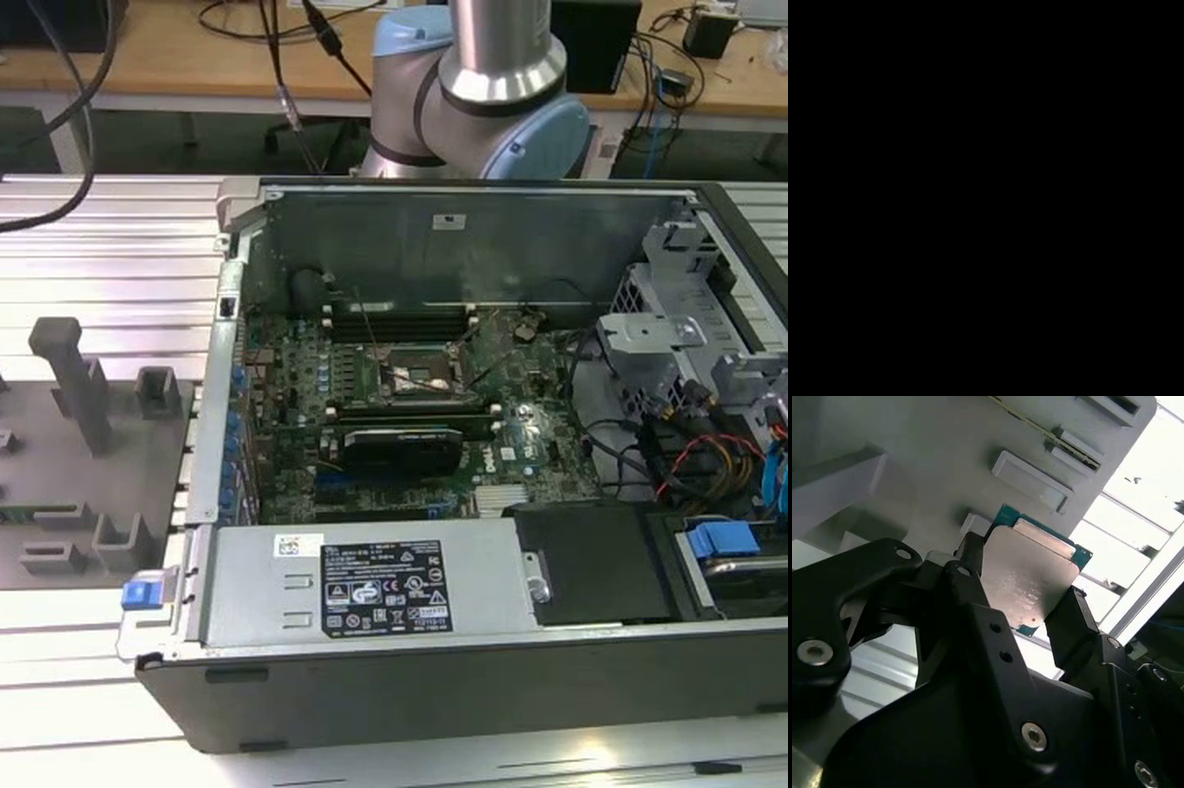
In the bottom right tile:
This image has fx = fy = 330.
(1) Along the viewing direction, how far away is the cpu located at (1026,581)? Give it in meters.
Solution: roughly 0.144 m
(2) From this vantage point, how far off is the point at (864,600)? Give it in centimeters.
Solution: roughly 9.0 cm
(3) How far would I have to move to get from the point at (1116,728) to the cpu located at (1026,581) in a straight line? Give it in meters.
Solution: roughly 0.079 m
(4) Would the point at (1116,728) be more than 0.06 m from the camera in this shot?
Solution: yes
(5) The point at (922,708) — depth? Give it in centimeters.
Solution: roughly 6.7 cm
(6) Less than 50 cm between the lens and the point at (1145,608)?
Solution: yes
